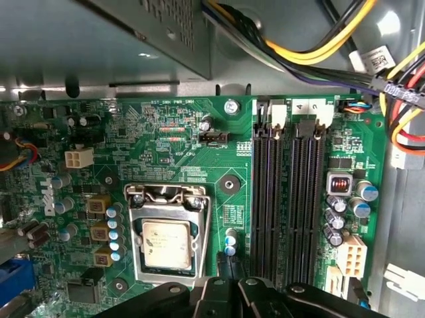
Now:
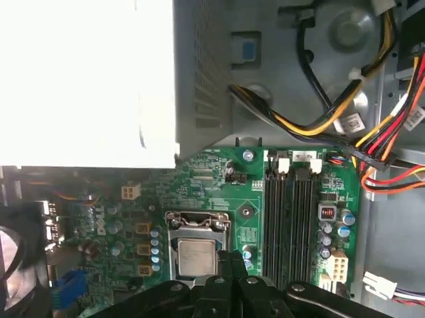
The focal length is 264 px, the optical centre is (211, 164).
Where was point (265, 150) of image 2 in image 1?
[255, 99]
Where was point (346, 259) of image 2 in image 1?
[363, 247]
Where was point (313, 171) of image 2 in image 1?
[320, 123]
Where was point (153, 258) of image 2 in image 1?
[111, 244]
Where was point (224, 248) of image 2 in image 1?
[200, 232]
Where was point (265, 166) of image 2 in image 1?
[254, 121]
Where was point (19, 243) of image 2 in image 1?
out of view
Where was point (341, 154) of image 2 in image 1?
[361, 100]
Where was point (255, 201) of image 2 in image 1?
[241, 170]
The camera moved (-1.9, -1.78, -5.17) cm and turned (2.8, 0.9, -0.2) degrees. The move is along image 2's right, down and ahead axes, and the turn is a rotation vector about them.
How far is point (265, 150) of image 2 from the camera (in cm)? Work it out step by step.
Match in image 1: (255, 99)
Lens distortion: small
Corrected for the turn = (255, 99) rotated by (-2.8, -0.9, 0.2) degrees = (251, 113)
Shift in y = 113 - 150 = -37 px
Pixels from centre = 113 - 164 = -51 px
Depth = (focal length * move down - pixels from centre * move ahead) / shift = (264 * (-1.78) - (-51) * (-5.17)) / (-37) = (-469.92 - 263.67) / (-37) = -733.59 / (-37) = 19.8 cm
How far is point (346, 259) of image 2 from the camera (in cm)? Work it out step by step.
Match in image 1: (363, 247)
Lens distortion: small
Corrected for the turn = (363, 247) rotated by (-2.8, -0.9, 0.2) degrees = (360, 261)
Shift in x = 360 - 346 = 14 px
Pixels from centre = 360 - 211 = 149 px
Depth = (focal length * move right - pixels from centre * move ahead) / shift = (264 * (-1.9) - 149 * (-5.17)) / 14 = (-501.6 - (-770.33)) / 14 = 268.73 / 14 = 19.2 cm
